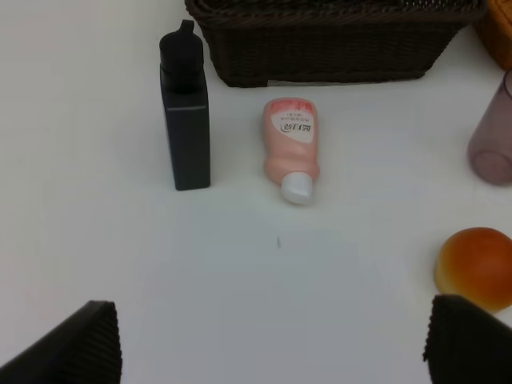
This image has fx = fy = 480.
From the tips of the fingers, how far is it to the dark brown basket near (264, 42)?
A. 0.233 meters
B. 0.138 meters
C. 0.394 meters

C

